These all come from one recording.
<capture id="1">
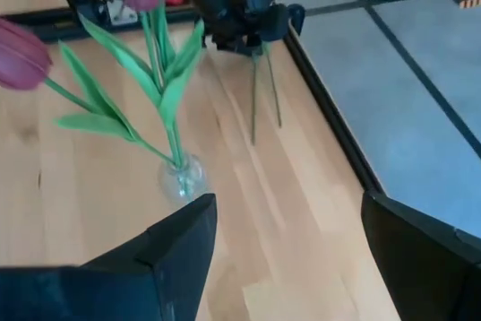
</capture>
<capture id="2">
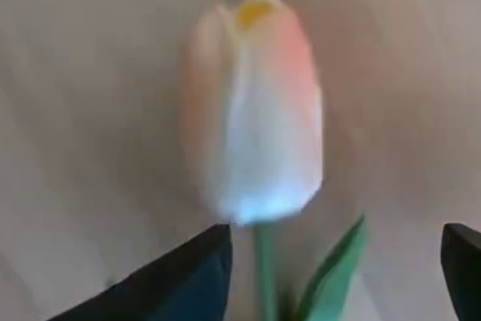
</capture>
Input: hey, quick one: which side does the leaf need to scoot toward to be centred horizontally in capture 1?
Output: right
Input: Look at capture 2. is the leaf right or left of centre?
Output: right
